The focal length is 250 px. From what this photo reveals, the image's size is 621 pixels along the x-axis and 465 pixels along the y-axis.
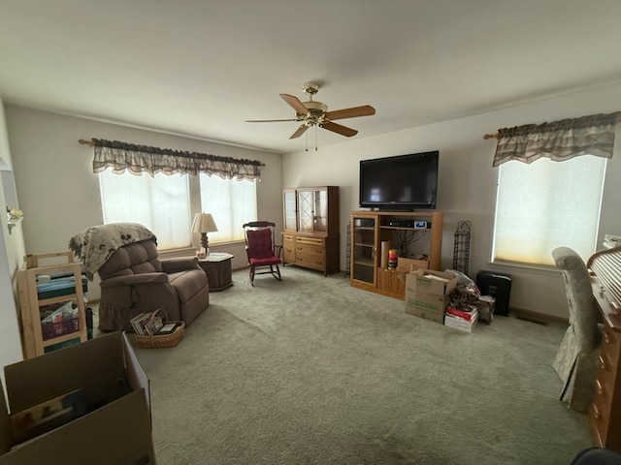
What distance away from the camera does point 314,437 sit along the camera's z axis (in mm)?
1493

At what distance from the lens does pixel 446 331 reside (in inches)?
105

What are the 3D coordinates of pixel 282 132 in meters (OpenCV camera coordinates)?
(-0.43, -1.55, 3.92)

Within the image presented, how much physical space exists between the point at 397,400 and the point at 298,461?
0.79 m

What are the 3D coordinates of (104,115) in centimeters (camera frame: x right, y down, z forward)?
(-262, -149, 324)

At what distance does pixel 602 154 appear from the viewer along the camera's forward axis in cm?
247

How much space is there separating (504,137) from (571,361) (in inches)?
94.3

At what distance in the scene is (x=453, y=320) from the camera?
2742 mm

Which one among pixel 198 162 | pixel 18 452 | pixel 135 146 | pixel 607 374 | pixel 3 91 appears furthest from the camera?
pixel 198 162

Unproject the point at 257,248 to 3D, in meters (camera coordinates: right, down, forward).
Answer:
(-0.93, 0.28, 4.49)

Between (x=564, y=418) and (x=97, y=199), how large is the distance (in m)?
5.12

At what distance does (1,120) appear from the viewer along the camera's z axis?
2516 mm

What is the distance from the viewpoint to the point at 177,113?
3.16 metres

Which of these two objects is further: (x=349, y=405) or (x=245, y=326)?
(x=245, y=326)

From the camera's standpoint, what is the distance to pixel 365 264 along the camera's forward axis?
4.05 meters

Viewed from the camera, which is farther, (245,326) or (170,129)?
(170,129)

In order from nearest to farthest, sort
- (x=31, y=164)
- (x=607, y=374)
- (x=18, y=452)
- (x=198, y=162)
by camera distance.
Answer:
(x=18, y=452) → (x=607, y=374) → (x=31, y=164) → (x=198, y=162)

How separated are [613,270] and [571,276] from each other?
576mm

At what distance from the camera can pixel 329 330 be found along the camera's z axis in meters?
2.71

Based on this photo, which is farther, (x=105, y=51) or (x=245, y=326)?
(x=245, y=326)

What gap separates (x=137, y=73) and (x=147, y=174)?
2042 millimetres

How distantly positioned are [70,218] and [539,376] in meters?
5.20

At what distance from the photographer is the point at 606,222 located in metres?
2.54
